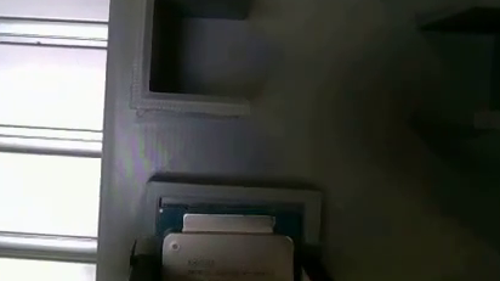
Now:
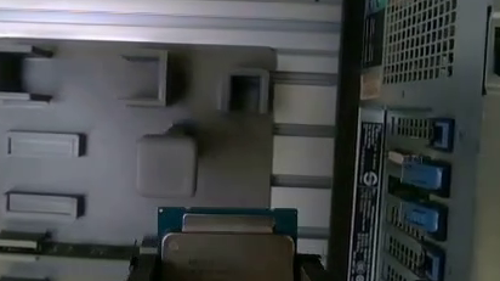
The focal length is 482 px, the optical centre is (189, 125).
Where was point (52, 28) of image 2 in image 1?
out of view
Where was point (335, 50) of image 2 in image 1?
out of view
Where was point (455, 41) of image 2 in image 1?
out of view
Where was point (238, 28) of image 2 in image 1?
out of view
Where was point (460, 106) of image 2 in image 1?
out of view
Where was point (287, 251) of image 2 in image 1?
on the gripper
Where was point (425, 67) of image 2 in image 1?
out of view
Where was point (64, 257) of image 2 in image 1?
out of view
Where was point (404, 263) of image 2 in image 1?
out of view
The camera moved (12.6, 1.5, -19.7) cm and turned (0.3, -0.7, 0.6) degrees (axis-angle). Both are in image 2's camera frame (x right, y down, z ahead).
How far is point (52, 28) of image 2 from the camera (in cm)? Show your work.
Match in image 1: out of view, so can't triangulate
Depth by eye ≈ 37.0 cm
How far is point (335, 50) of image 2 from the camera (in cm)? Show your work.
Match in image 1: out of view, so can't triangulate
Depth by eye ≈ 36.3 cm
